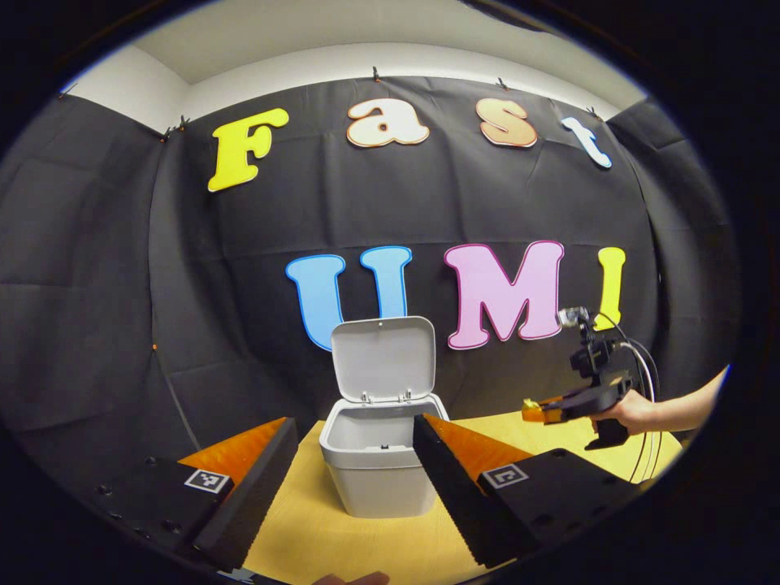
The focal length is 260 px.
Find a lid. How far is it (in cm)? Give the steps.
Pixel: (383, 348)
Opposite edges: (334, 363), (434, 356)
Size in pixels = sqrt((434 - 334)^2 + (363 - 356)^2) = 100 px
Real size: about 19.8 cm
Distance = focal length * real size / size in pixels = 260 * 19.8 / 100 = 51.5 cm
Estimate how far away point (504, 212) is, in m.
0.58
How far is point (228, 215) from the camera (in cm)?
70.0
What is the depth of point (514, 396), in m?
0.67
